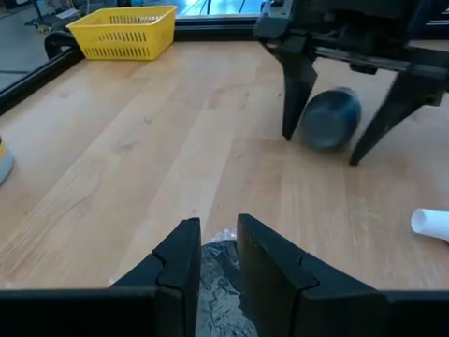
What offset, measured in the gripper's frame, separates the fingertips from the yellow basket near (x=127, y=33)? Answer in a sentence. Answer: To bring the fingertips to the yellow basket near (x=127, y=33), the gripper must move 10.1cm to the left, 9.6cm up and 39.5cm forward.
